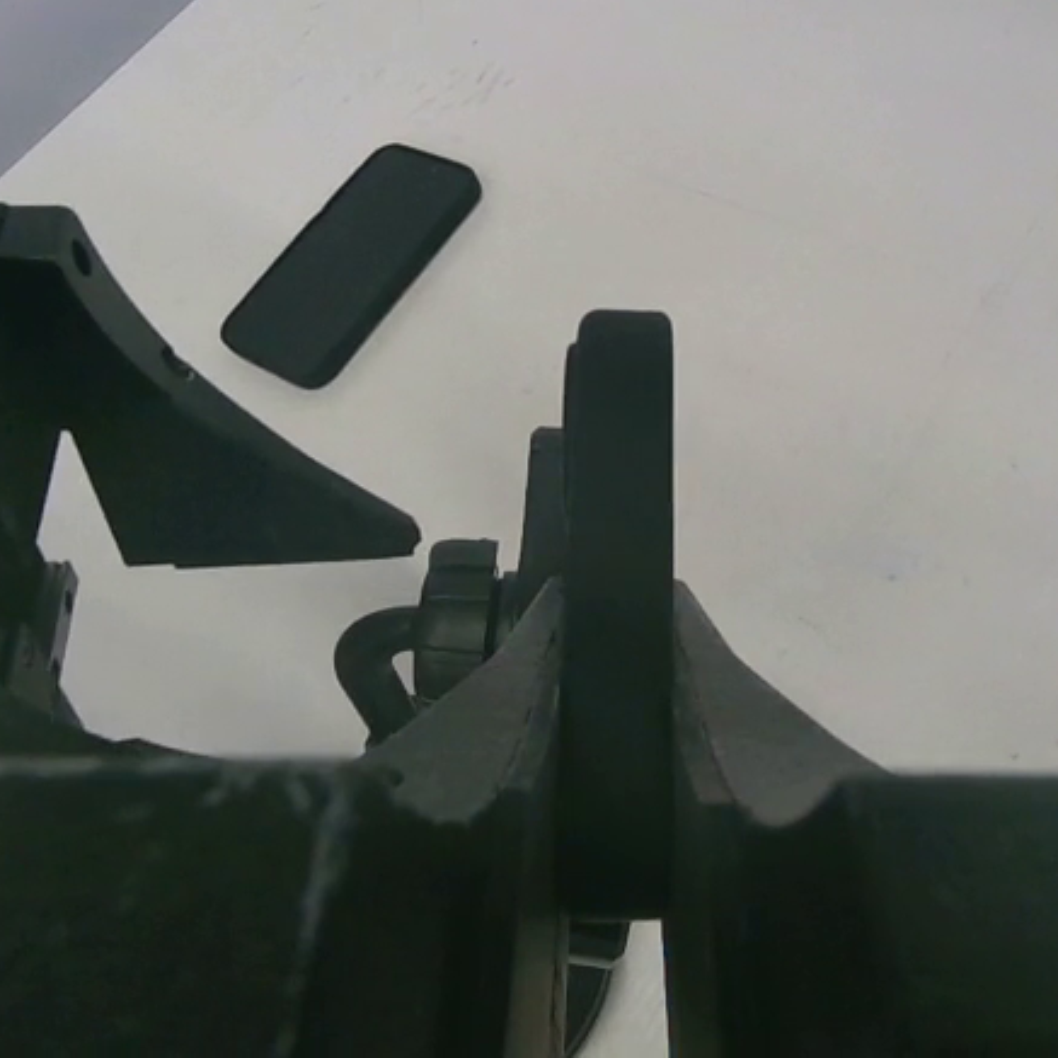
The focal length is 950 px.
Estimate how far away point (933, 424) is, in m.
0.40
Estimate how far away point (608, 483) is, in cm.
11.9
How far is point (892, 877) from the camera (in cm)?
3.2
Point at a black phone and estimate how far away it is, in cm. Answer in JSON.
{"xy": [386, 223], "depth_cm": 50.3}
